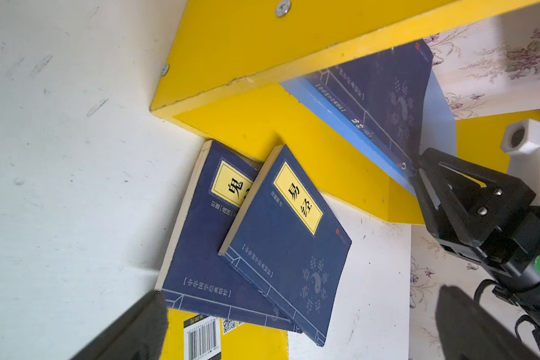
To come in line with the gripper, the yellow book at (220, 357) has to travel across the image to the right.
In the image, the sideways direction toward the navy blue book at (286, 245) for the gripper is left.
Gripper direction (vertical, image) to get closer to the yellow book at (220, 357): down.
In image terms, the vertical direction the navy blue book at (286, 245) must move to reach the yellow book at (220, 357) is down.
